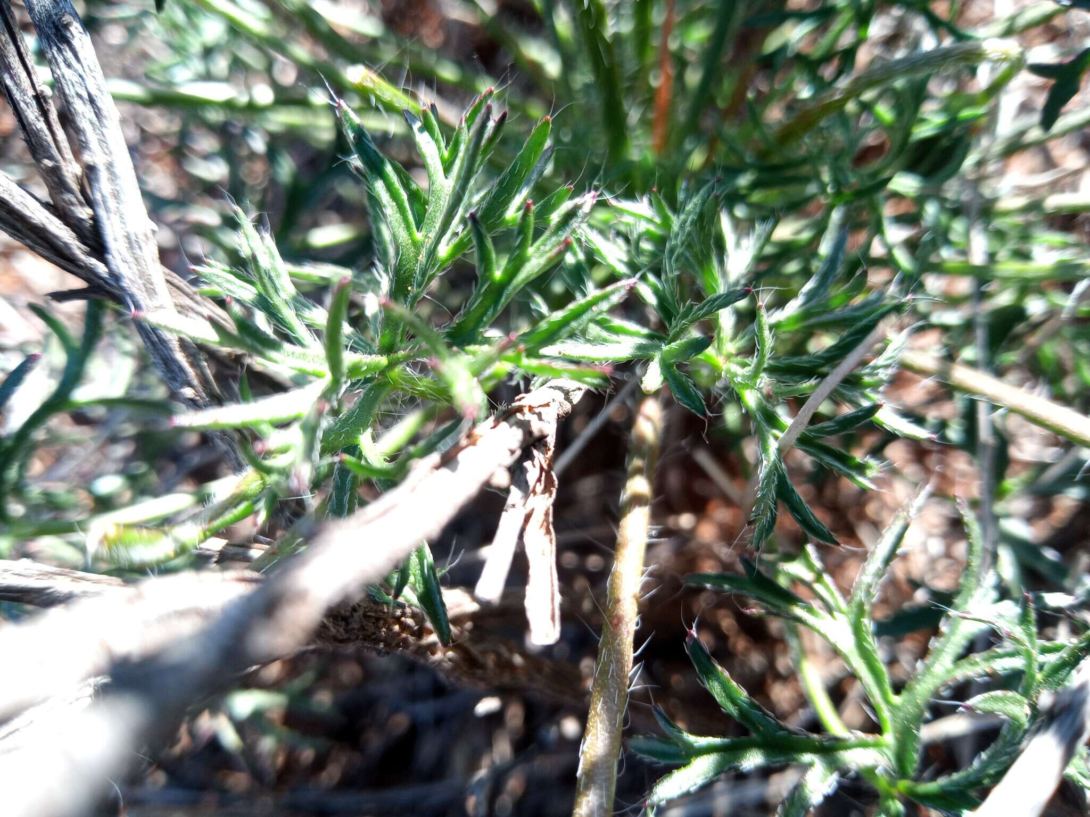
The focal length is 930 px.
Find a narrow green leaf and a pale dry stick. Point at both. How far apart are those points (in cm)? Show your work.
Narrow green leaf: at (883, 557), depth ~ 9.5 cm
Pale dry stick: at (830, 386), depth ~ 8.8 cm
Difference across the image ~ 1.9 cm
Depth difference = 9.5 - 8.8 = 0.7 cm
Total distance = sqrt(difference across the image**2 + depth difference**2) = sqrt(1.9**2 + 0.7**2) = 2.0 cm
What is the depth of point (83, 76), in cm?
8.2
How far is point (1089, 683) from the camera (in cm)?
7.9
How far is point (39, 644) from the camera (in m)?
0.052
